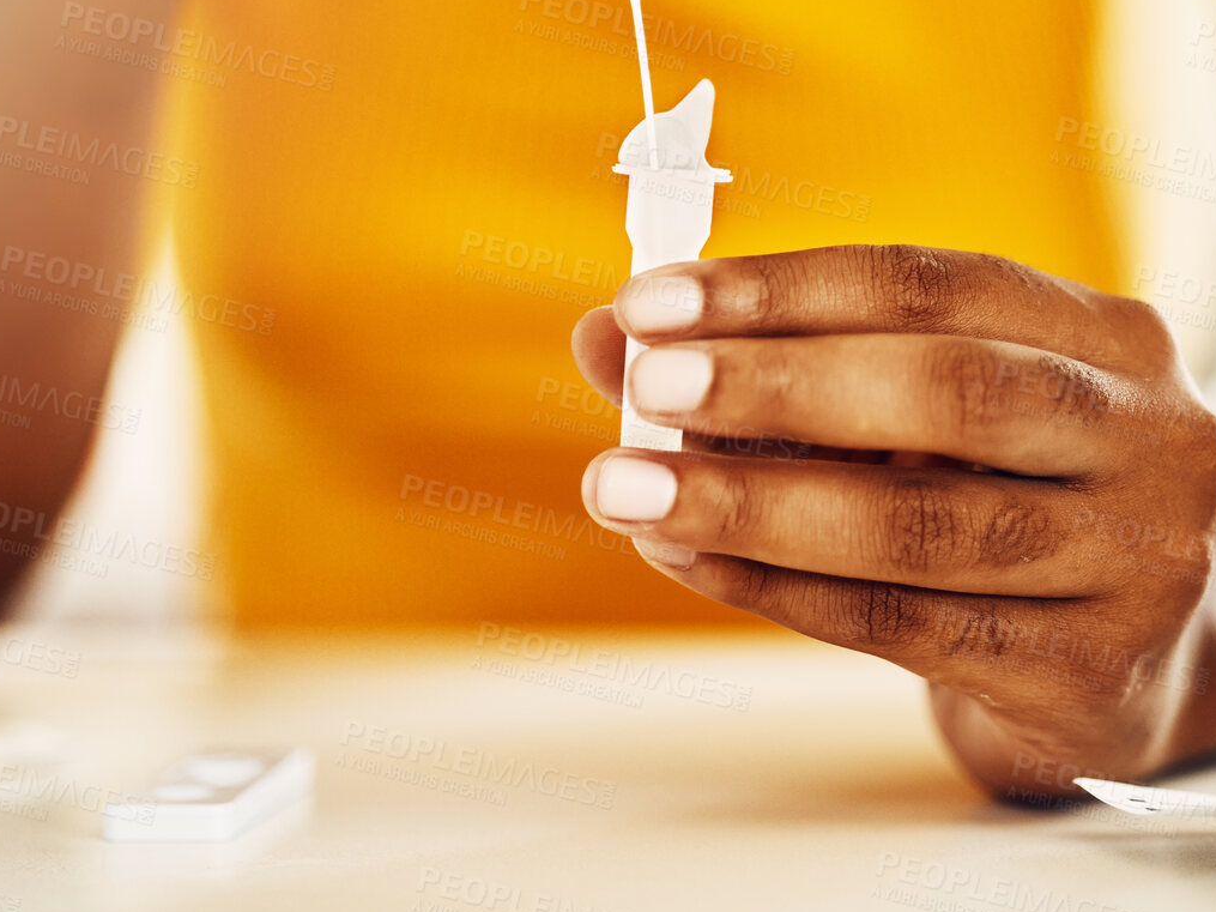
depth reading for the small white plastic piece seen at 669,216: 24 cm
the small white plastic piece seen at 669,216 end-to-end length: 6 cm
